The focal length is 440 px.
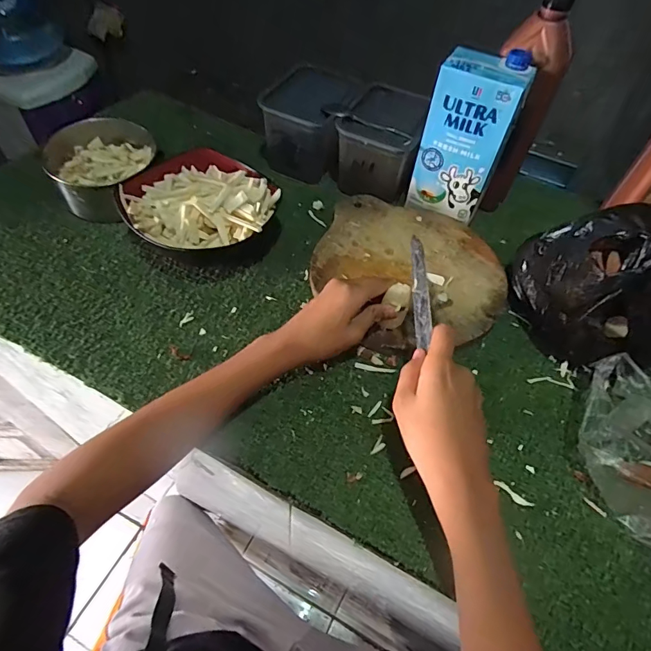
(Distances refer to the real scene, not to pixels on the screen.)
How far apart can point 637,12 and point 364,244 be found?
136.0cm

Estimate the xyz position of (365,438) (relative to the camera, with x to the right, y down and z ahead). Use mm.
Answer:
(40, 113, 434)

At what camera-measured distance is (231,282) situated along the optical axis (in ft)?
1.806

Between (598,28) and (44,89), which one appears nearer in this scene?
(44,89)

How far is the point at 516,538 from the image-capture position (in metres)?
0.388

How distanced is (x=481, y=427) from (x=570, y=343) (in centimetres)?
19.3

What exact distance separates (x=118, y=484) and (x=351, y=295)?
0.268 meters

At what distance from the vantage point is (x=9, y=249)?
1.797 ft

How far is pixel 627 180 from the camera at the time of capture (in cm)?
58.5

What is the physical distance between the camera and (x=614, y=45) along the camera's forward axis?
1.382m

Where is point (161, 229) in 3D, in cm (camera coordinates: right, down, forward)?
(-19.5, -11.3, 51.9)

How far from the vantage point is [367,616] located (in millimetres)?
1153

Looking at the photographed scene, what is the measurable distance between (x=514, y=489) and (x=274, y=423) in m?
0.237

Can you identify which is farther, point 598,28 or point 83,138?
point 598,28

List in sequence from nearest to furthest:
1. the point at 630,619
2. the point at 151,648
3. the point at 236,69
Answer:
the point at 630,619 → the point at 151,648 → the point at 236,69

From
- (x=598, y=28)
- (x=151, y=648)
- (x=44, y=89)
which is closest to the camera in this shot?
(x=151, y=648)

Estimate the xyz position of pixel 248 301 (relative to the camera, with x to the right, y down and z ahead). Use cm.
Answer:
(-9.5, -2.8, 53.5)

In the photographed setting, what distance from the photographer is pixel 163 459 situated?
373mm

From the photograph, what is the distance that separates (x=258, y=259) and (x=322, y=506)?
0.324 meters

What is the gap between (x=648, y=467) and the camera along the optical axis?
422 mm

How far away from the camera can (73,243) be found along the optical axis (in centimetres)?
56.3

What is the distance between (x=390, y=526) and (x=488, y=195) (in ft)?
1.566
